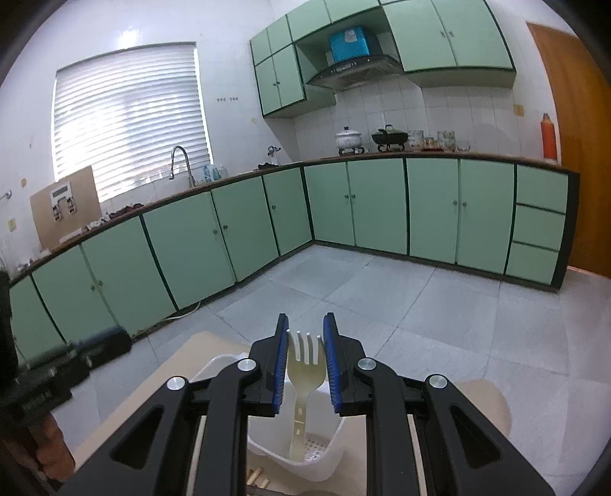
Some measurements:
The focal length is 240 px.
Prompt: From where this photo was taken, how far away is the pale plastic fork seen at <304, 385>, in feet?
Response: 0.4 ft

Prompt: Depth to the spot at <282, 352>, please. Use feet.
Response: 0.3 ft

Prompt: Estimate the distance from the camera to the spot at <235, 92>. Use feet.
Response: 5.9 ft

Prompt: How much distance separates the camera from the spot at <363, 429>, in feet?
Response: 0.7 ft

